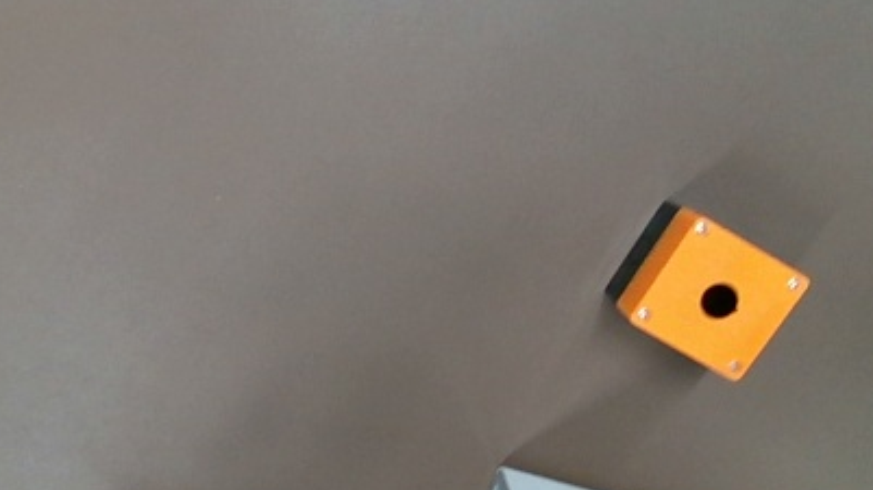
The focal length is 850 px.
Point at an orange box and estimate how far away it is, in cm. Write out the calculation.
Position in the image: (704, 290)
Opposite edges: (632, 248), (773, 332)
Span in pixels = √((773 − 632)² + (332 − 248)²) = 164 px
Actual span ≈ 9.6 cm
Depth = focal length × actual span ÷ span in pixels = 850 × 9.6 ÷ 164 = 49.8 cm
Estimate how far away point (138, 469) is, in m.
0.60
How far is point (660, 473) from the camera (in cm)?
58.0
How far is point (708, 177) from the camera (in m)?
0.53
